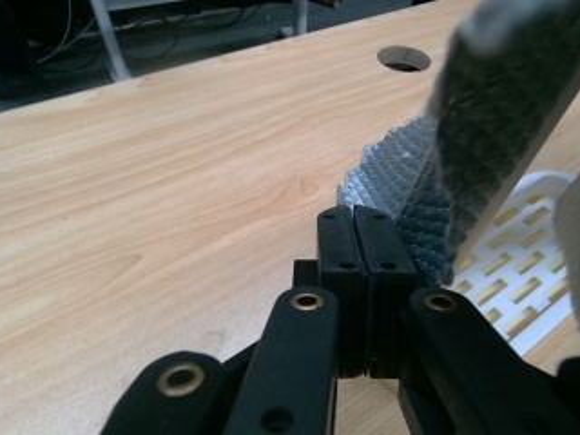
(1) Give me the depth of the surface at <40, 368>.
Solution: 174 millimetres.
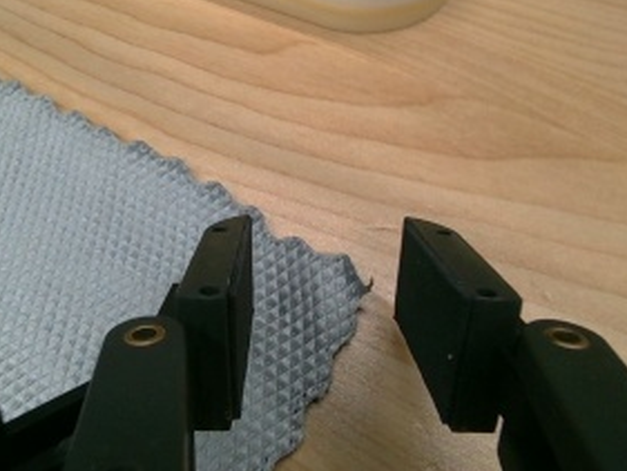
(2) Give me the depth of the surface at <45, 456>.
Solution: 58 millimetres.
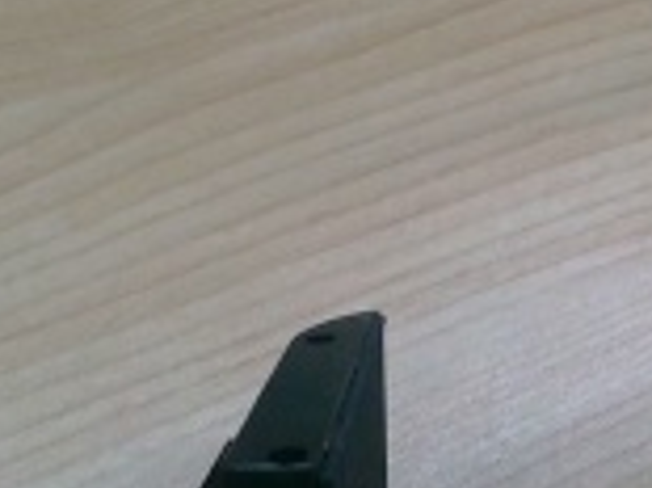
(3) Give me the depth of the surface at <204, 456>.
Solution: 138 millimetres.
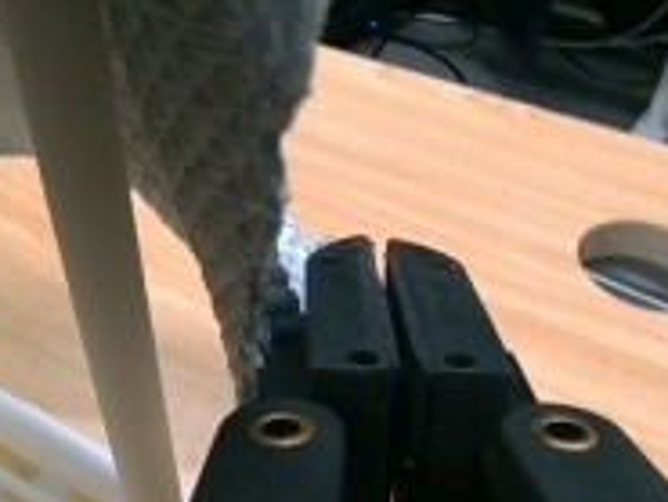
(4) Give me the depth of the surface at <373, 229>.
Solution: 293 millimetres.
